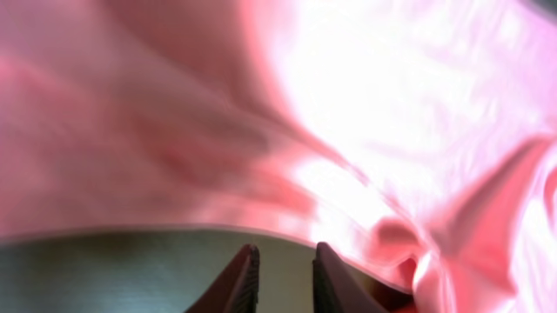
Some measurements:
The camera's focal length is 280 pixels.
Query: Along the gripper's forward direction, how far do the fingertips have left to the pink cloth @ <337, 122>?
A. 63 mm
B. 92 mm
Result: B
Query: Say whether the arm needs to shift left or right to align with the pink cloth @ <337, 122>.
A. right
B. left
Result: A
